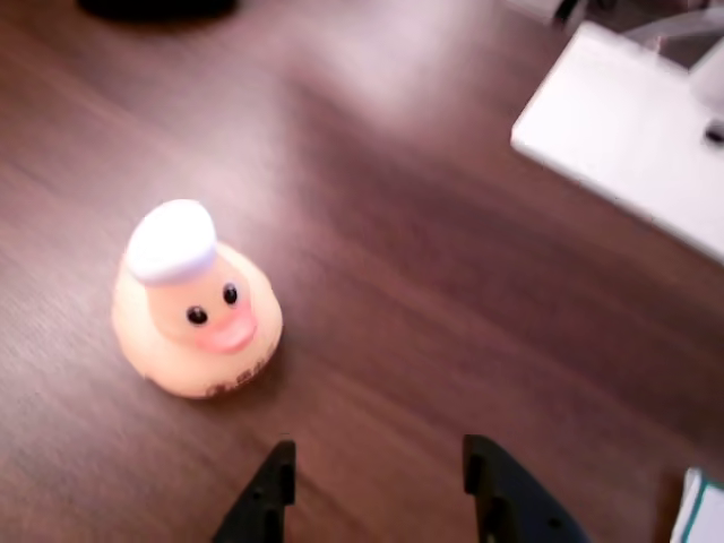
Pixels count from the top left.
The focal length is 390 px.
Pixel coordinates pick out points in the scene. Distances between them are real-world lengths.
The spot at pixel (456, 432) and the spot at pixel (222, 503) are 132 millimeters apart.
From where the picture was taken, the spot at pixel (293, 432) is about 219 millimeters away.
The spot at pixel (456, 432) lies at roughly 227 millimeters from the camera.
Looking through the camera, the spot at pixel (578, 502) is about 218 millimeters away.
Straight-line distance, the spot at pixel (293, 432) to the spot at pixel (578, 502): 163 millimeters.
